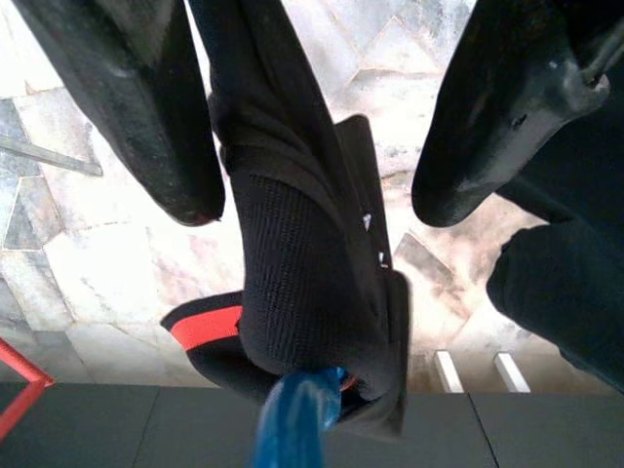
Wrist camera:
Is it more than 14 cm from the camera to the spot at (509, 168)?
no
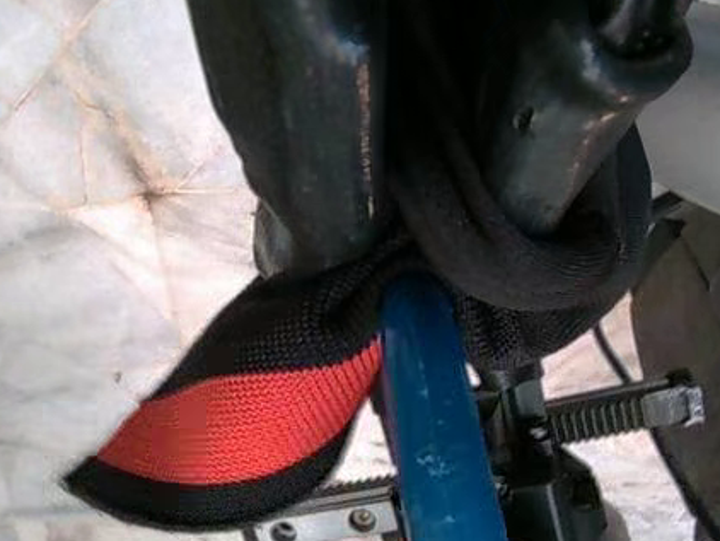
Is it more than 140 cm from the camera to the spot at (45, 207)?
no
